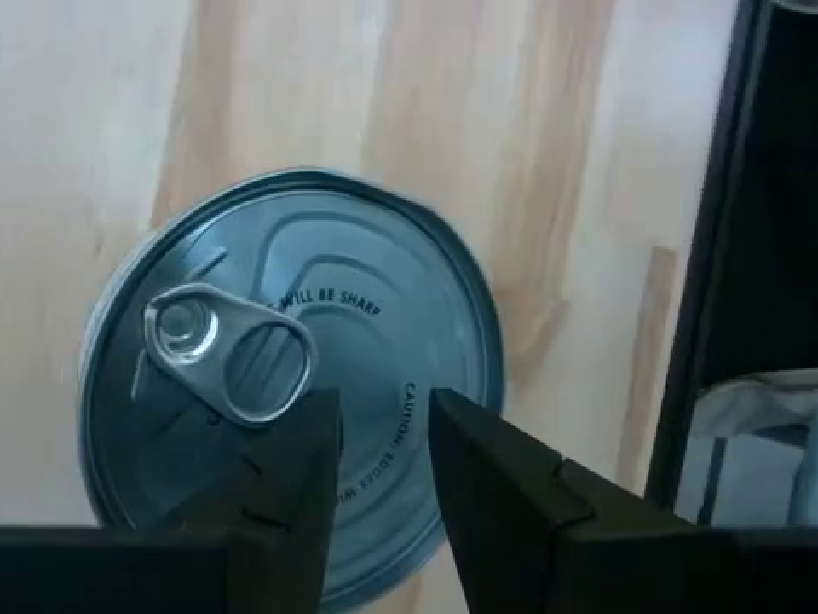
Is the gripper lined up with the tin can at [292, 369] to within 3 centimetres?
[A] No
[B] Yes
B
